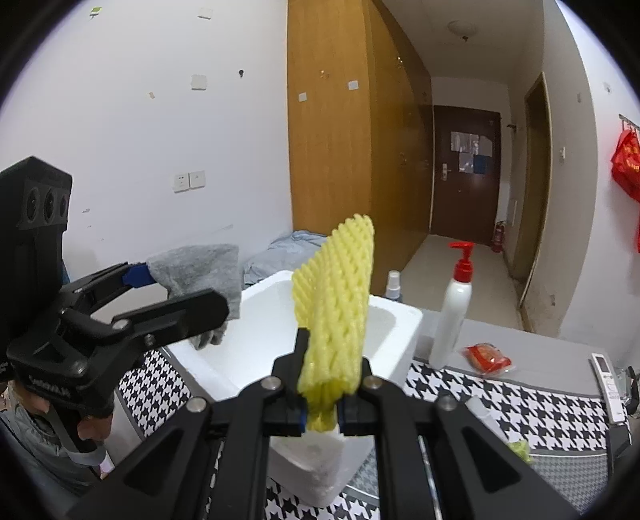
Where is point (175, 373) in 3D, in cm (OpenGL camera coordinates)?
(-24.8, -17.2, -33.8)

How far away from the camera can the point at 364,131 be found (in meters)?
1.205

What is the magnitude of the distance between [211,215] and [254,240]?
35.4cm

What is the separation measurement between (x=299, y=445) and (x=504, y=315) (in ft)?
7.020

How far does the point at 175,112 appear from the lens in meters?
0.813

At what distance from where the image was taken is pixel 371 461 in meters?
0.216

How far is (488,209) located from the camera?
9.556 feet

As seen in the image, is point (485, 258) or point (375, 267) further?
point (485, 258)

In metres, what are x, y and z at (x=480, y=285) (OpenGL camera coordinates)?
(1.583, -0.134, -2.055)

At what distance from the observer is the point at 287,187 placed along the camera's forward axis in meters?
1.599

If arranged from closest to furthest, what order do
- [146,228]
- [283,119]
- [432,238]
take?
[146,228] < [283,119] < [432,238]

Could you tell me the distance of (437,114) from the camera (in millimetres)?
2784

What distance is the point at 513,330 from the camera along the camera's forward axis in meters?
0.391

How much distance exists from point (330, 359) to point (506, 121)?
402.1 centimetres

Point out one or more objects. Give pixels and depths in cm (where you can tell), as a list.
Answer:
- black-and-white houndstooth cloth (512,404)
- white pump bottle (452,320): 29.9 cm
- red packet (486,358): 31.5 cm
- small spray bottle (394,286): 37.5 cm

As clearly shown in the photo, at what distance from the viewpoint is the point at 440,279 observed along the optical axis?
2225mm

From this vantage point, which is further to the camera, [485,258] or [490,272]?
[485,258]

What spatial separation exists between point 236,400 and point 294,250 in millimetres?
1436
